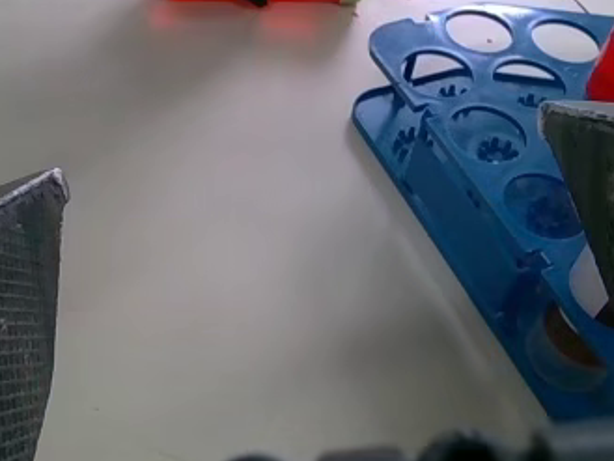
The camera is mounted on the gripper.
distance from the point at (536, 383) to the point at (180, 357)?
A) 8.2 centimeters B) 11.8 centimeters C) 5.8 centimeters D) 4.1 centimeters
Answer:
B
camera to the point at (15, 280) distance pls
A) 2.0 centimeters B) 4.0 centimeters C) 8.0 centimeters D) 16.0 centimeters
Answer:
C
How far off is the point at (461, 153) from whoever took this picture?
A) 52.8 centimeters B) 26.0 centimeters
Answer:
B
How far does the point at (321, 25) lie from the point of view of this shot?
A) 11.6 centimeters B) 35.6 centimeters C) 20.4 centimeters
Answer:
B
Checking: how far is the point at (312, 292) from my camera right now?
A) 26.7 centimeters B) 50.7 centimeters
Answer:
A
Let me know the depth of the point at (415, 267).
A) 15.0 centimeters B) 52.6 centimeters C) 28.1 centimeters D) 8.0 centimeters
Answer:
C
